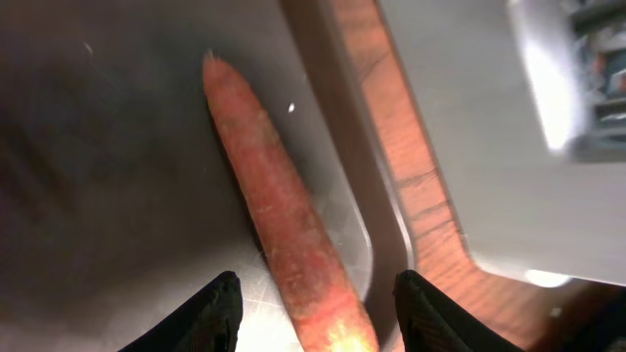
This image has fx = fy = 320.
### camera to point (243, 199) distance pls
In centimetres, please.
approx. 12.7 centimetres

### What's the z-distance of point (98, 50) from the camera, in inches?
approx. 4.3 inches

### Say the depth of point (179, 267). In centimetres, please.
approx. 11.9 centimetres

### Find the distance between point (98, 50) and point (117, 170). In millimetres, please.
approx. 42 millimetres

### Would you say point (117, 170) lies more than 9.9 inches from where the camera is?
no

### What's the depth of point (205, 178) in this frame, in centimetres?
approx. 12.2 centimetres

